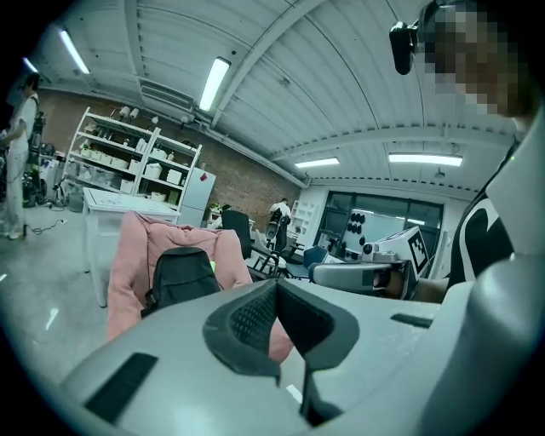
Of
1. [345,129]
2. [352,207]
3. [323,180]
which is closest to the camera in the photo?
[345,129]

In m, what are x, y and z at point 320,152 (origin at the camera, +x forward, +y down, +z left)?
(3.007, -1.692, -1.211)

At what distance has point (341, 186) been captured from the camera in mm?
4186

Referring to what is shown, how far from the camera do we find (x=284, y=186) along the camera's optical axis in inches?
190.68

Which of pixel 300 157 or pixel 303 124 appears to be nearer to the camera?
pixel 303 124

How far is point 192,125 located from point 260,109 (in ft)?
5.980

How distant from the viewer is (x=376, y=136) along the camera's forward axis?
157.4 centimetres

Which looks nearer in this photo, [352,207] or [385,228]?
[385,228]

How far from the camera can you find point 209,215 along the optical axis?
304.1 cm

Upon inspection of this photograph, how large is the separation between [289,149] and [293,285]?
3829mm

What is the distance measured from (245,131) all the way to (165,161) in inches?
82.71

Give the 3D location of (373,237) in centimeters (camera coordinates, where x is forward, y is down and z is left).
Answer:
(323.3, 56.2, -294.7)

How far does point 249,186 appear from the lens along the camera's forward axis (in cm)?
396.4

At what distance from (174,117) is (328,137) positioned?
146.02 inches

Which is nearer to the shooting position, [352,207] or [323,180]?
[352,207]

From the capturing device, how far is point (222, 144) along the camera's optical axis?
3.214m

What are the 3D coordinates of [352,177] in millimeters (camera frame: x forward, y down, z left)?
(3612, -1294, -2515)

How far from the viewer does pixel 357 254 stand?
349.6 cm

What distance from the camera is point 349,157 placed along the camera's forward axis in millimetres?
2714

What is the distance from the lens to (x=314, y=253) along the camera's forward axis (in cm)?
189.2

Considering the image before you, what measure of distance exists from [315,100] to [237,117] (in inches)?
73.03

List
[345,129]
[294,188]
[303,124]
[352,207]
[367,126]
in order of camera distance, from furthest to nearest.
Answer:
1. [294,188]
2. [352,207]
3. [303,124]
4. [345,129]
5. [367,126]

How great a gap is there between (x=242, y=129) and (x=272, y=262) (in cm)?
331.7
